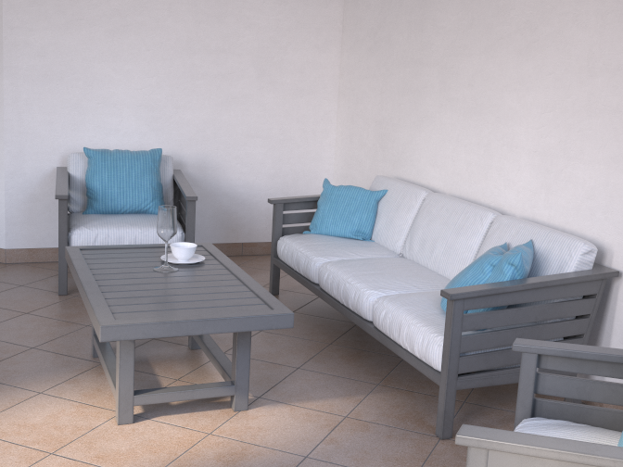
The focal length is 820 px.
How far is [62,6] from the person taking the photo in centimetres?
530

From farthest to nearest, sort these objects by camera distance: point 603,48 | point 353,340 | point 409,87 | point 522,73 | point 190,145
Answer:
point 190,145
point 409,87
point 353,340
point 522,73
point 603,48

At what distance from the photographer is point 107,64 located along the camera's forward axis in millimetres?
5471

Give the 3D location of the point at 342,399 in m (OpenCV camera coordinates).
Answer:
(0.13, 0.71, 3.54)

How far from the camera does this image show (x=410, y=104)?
5.06 meters

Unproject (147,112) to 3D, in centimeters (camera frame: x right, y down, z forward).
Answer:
(-111, -82, 563)

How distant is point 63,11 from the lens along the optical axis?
5311mm

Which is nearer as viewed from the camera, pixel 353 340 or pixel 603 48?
pixel 603 48

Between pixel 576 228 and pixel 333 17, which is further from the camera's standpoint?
pixel 333 17

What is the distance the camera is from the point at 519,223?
146 inches

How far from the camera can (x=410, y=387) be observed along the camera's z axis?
3.71 meters

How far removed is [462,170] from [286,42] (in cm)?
198

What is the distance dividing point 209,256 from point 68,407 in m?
1.00

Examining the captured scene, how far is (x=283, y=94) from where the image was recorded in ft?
19.5

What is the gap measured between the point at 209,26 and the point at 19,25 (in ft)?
3.95

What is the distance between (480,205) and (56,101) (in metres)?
2.85

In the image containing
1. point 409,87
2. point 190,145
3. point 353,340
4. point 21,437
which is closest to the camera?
point 21,437

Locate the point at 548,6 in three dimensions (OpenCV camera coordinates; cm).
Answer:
(111, -107, 378)

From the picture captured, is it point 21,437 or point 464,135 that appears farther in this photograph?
point 464,135

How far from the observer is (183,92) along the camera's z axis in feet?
18.7

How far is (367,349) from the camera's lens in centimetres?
419

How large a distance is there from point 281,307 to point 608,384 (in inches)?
50.1

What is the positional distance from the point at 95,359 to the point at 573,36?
8.63 ft
